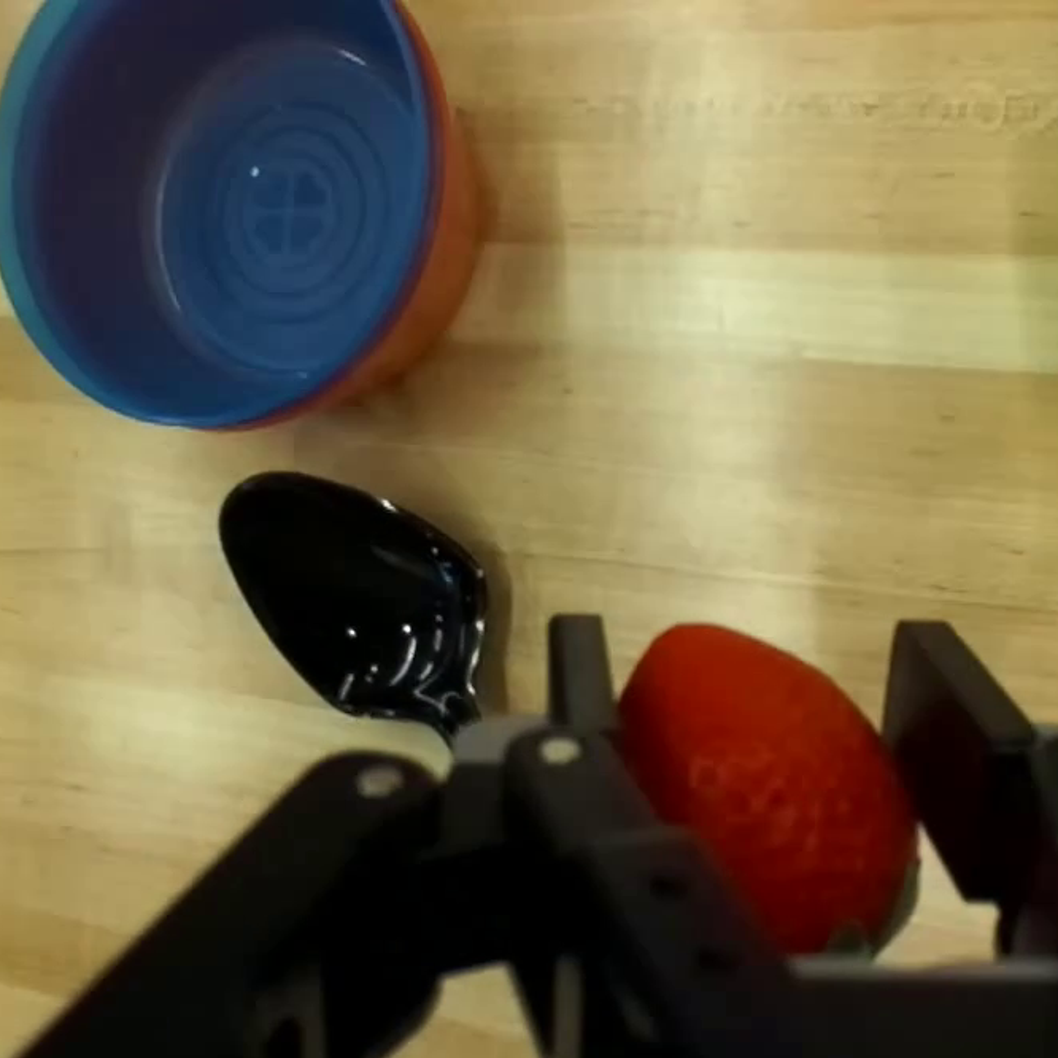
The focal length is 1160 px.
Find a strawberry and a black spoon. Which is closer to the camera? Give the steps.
Strawberry: pixel (763, 782), depth ≈ 14.3 cm
Black spoon: pixel (348, 596), depth ≈ 29.9 cm
Compare the depths: 14.3 < 29.9
Closer to the camera: strawberry
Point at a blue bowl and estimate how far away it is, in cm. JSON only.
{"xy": [232, 207], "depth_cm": 31.4}
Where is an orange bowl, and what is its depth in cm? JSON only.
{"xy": [448, 272], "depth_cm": 28.6}
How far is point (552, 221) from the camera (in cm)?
30.4
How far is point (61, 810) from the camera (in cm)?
36.3
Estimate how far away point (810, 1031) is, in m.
0.076
